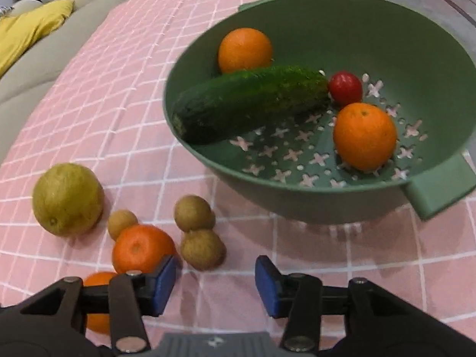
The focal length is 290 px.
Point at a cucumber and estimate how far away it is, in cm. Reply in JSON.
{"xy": [251, 102], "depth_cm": 13.9}
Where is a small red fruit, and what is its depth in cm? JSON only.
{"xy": [345, 86], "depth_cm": 19.7}
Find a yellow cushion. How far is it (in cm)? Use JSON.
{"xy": [25, 31], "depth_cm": 87.2}
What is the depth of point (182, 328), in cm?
16.8
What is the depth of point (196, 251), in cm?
17.0
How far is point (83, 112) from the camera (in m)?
0.372
